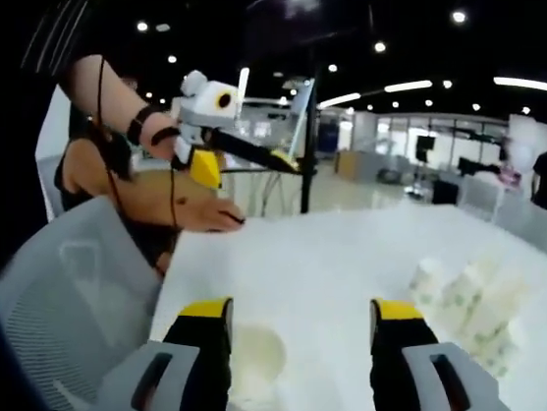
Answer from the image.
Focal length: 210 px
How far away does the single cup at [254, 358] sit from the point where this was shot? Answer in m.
About 0.190 meters
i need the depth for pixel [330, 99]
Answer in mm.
About 5472 millimeters
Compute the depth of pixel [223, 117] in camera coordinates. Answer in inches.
About 10.9 inches
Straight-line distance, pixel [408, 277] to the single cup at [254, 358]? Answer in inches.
About 12.1 inches
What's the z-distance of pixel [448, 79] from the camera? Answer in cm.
About 228.3 centimeters
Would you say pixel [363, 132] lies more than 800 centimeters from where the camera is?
No
